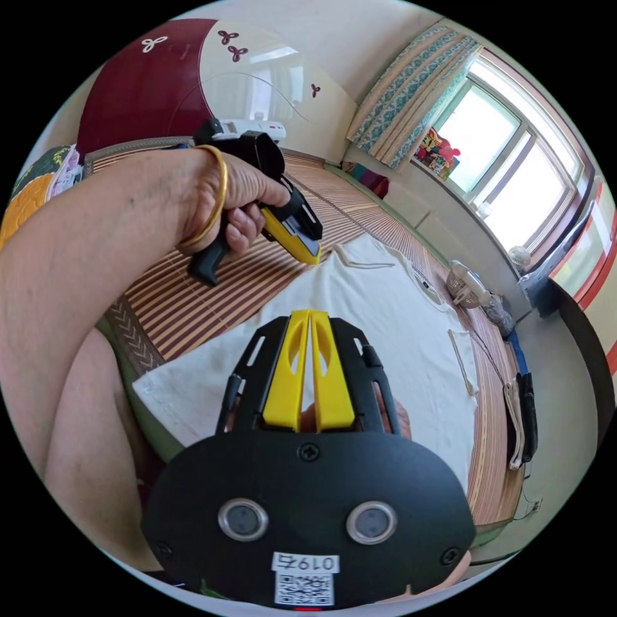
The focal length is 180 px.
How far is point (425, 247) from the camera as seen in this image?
1.57 metres

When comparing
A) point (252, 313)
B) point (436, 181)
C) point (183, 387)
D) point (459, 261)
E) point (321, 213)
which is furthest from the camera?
point (459, 261)

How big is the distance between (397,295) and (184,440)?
652 mm

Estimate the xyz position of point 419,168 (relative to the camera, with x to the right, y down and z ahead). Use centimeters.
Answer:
(134.0, -175.0, 153.2)

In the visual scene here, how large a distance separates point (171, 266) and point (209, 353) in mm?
201

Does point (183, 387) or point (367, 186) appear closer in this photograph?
point (183, 387)

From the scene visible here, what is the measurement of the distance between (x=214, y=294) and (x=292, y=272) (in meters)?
0.19

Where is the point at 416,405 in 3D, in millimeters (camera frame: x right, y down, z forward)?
(260, 230, 360)

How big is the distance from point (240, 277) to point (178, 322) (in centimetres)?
15.1

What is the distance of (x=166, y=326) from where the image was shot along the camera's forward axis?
237 mm

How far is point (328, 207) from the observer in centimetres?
83.8

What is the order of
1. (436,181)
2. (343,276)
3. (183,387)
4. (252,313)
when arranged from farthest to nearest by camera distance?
(436,181), (343,276), (252,313), (183,387)

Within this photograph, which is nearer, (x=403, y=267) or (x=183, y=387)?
(x=183, y=387)

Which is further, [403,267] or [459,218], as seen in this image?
[459,218]

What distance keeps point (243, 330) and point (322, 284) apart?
0.21m

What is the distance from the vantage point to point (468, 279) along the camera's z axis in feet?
3.06

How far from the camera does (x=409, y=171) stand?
5.332 ft

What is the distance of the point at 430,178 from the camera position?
5.049 feet

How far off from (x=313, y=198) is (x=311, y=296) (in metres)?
0.72

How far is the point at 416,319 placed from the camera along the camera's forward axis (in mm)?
552

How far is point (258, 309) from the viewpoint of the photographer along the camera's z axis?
1.079ft

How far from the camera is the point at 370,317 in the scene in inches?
17.42

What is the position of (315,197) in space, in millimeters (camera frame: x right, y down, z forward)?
(34, -611, 856)
